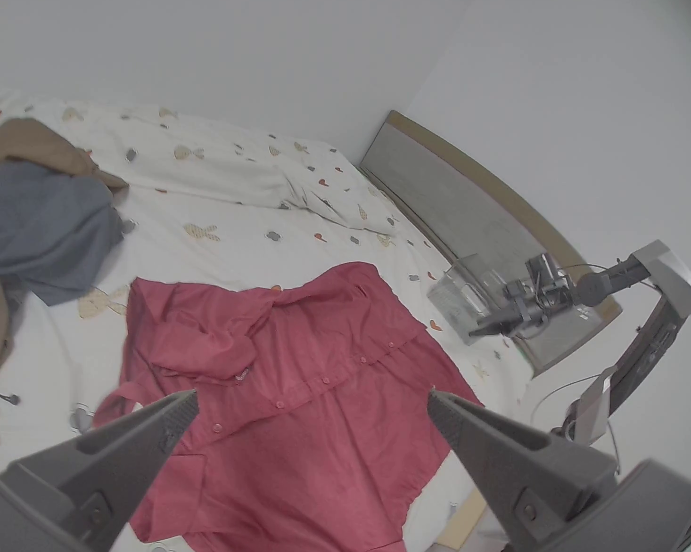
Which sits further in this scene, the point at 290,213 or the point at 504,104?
the point at 504,104

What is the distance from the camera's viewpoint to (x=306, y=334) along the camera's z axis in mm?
416

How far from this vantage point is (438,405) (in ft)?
0.28

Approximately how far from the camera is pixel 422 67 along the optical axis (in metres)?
1.16

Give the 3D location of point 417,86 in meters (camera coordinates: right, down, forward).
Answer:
(0.474, -1.144, 1.256)

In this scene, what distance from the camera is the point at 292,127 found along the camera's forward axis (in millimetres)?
1055

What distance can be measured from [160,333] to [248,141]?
799 mm

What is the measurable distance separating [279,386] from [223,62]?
1090 mm

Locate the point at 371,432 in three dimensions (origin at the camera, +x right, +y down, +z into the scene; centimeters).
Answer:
(4.7, 24.8, 35.2)

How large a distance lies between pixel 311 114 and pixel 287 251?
88.5 cm

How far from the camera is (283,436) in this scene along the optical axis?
0.28 m

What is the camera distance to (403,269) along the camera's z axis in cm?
80.6

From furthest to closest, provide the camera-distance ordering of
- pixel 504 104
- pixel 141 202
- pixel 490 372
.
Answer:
pixel 504 104 > pixel 490 372 > pixel 141 202

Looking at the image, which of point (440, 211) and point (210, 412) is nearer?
point (210, 412)

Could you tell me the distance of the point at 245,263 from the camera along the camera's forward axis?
18.55 inches

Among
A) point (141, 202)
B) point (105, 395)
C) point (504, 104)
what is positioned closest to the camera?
point (105, 395)

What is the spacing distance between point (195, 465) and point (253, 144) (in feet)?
3.07

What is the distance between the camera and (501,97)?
0.98 meters

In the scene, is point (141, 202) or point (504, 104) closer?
point (141, 202)

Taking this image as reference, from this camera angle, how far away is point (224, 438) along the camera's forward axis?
0.24 meters

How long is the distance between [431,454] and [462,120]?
146.5 cm

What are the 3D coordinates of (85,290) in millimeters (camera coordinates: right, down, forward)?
(-380, 23, 238)

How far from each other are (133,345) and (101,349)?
0.155 ft
